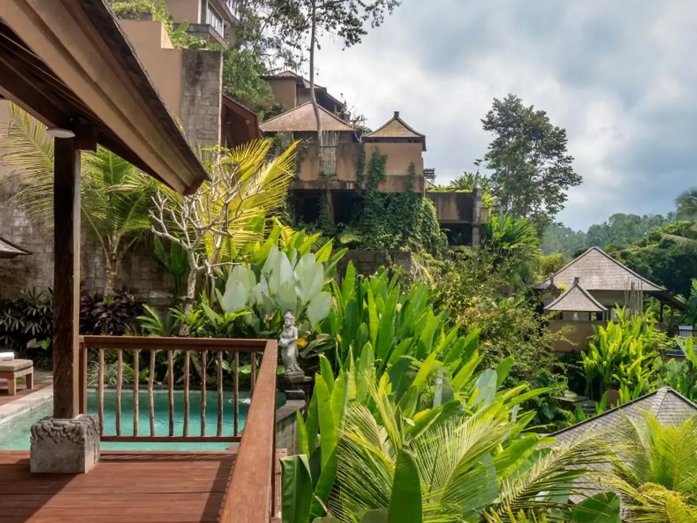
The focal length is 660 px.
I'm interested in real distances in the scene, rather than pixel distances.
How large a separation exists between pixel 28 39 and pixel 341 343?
668 centimetres

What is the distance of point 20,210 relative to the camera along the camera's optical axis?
37.8 feet

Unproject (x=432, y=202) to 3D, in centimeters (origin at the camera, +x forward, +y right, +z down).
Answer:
(1981, 255, -173)

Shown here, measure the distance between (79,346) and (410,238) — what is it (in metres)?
14.7

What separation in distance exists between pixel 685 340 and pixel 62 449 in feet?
41.0

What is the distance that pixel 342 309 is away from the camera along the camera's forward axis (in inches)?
338

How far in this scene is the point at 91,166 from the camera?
36.5 feet

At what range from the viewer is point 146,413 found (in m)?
7.92

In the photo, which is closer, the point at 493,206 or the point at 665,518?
the point at 665,518

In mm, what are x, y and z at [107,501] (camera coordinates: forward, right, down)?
(3078, -1136, 1138)

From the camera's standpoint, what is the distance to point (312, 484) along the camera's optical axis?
11.7ft

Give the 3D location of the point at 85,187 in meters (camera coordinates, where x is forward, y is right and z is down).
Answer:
(11.30, -4.38, -1.20)

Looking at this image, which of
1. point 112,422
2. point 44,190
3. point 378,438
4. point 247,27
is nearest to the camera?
point 378,438

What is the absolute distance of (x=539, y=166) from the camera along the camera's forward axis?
3139cm

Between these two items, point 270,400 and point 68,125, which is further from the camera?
point 68,125

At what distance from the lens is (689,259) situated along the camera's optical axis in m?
32.0

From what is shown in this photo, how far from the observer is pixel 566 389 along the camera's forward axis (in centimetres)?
1502

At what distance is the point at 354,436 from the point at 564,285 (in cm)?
1845

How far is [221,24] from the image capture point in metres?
30.1

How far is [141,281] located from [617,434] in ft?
29.7

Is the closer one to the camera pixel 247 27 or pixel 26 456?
pixel 26 456

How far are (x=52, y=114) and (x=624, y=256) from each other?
117 ft

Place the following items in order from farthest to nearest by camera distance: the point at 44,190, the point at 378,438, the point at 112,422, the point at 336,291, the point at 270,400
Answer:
the point at 44,190 > the point at 336,291 > the point at 112,422 > the point at 378,438 > the point at 270,400
